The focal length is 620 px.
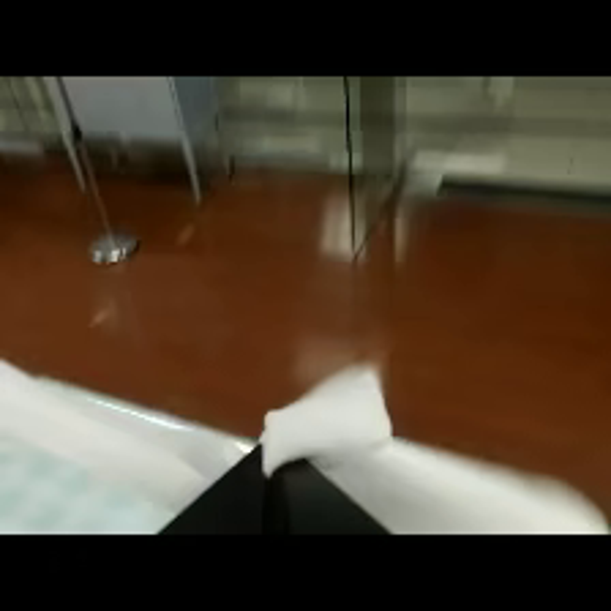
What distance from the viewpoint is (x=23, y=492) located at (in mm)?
926

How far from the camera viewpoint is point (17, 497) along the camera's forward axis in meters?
0.918

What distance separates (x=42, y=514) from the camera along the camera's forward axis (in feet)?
2.922

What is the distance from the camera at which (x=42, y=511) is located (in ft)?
2.932

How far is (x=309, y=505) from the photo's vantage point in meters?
0.147

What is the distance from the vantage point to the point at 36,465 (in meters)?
0.964

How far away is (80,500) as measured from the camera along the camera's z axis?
0.900 m
